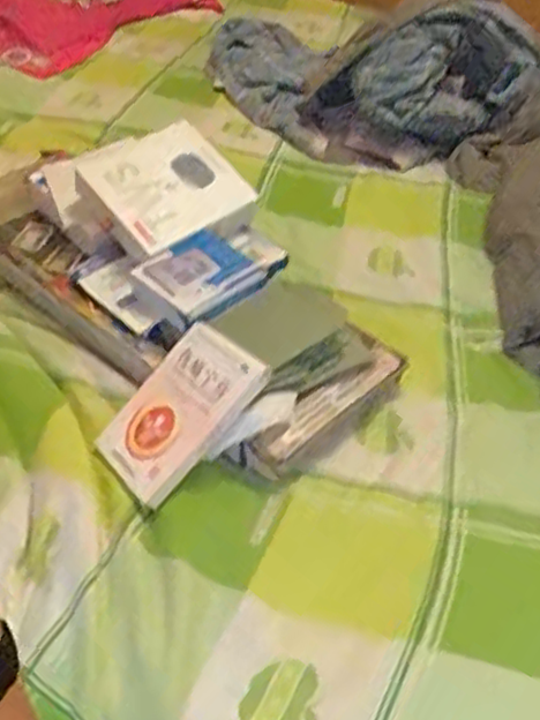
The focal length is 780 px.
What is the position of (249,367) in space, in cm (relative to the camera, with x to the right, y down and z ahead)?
(-1.9, 0.7, 75.1)

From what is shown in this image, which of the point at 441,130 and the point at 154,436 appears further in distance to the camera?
the point at 441,130

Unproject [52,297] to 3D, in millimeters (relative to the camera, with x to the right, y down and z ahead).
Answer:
(-258, -75, 930)

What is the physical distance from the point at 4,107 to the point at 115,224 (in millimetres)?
604

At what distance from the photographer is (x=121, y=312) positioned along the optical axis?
2.899 feet

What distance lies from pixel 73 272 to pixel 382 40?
1.889 ft

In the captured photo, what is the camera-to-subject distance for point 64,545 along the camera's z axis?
741mm

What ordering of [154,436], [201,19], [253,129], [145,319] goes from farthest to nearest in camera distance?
[201,19], [253,129], [145,319], [154,436]

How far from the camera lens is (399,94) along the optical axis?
1111 mm

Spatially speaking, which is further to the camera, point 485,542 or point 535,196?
point 535,196

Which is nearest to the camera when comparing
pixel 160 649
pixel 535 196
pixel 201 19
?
pixel 160 649

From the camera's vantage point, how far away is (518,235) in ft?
3.843

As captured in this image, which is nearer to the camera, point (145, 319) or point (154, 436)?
point (154, 436)

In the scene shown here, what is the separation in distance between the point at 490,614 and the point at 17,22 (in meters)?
1.533

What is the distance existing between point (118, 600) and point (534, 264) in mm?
763

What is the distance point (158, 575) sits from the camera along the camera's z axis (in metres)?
0.712

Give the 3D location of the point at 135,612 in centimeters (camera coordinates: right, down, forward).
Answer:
(-11.7, 21.9, 69.6)

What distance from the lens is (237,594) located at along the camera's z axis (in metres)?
0.704

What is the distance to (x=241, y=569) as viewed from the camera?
72.3 centimetres

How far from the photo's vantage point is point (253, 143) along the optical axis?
1.277 m

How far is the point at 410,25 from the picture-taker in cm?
106.3

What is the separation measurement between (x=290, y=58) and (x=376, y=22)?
0.626ft

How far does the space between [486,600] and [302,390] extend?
26.5 centimetres
